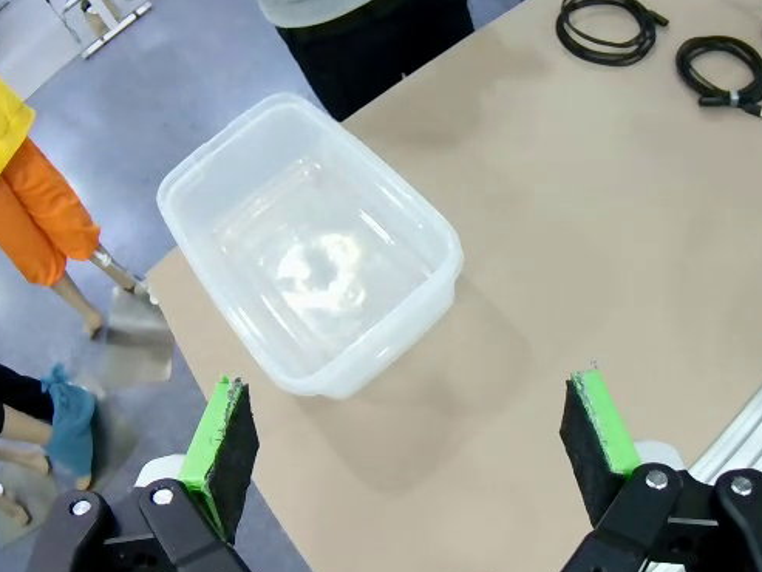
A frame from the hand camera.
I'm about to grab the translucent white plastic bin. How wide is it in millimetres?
roughly 213mm
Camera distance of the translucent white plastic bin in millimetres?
roughly 637mm
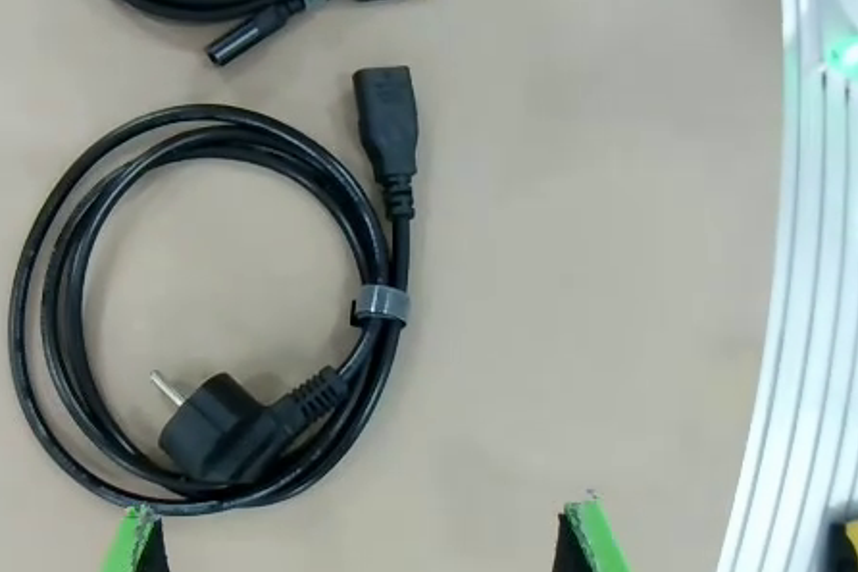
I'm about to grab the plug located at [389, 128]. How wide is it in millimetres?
roughly 20mm
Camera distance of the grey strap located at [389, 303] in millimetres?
roughly 255mm
